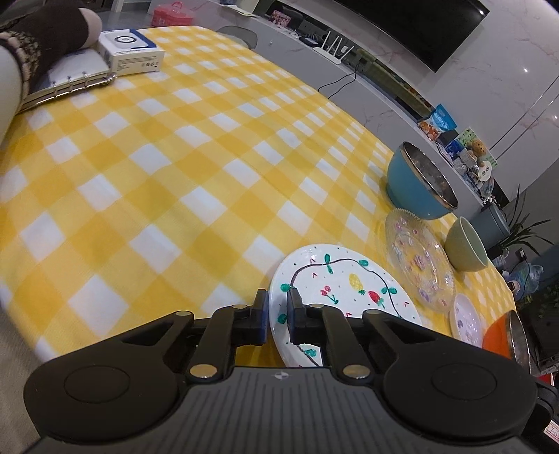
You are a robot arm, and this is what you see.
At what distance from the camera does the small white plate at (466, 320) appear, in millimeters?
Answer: 288 mm
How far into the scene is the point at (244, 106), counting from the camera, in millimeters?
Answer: 300 mm
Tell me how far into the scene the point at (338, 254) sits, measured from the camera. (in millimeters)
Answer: 204 mm
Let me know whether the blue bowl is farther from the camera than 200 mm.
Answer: Yep
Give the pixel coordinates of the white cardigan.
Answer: No white cardigan visible
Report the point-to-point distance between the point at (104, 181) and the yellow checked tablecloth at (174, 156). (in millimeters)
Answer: 65 mm
